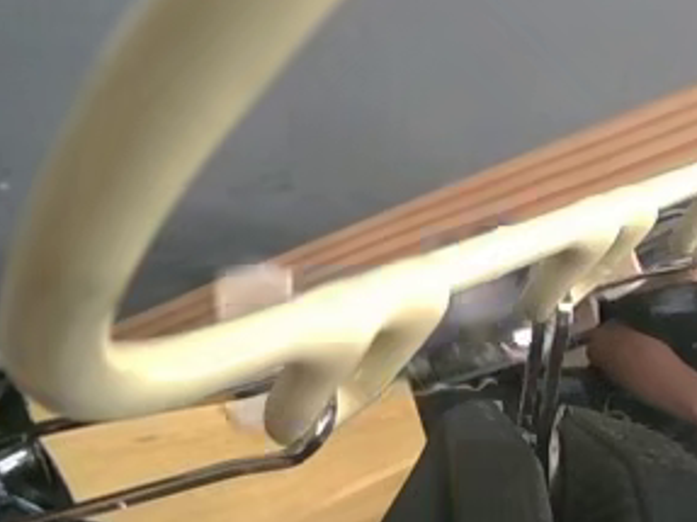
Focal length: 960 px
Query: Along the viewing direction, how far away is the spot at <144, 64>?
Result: 6.8 cm
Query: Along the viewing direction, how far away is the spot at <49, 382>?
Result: 7.9 cm
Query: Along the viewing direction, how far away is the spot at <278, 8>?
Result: 6.6 cm
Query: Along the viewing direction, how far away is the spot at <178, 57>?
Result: 6.7 cm
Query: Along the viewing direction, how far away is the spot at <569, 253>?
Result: 9.7 cm
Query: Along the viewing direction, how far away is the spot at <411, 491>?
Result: 7.6 cm
